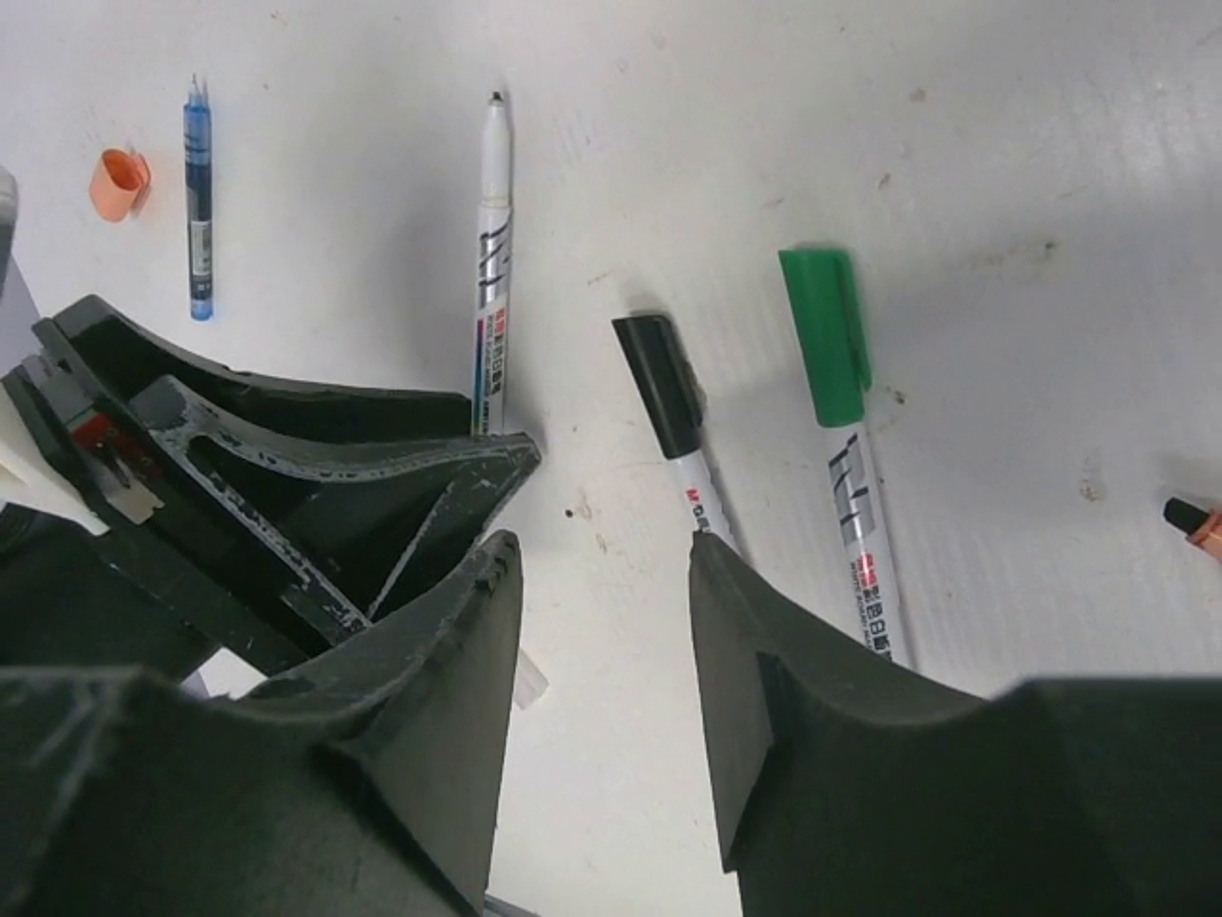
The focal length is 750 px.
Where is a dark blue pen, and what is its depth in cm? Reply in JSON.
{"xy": [197, 119], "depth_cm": 32.5}
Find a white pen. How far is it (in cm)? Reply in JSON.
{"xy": [499, 144], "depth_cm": 22.3}
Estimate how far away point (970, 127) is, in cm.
14.4
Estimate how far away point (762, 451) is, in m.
0.20
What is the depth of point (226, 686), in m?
0.57
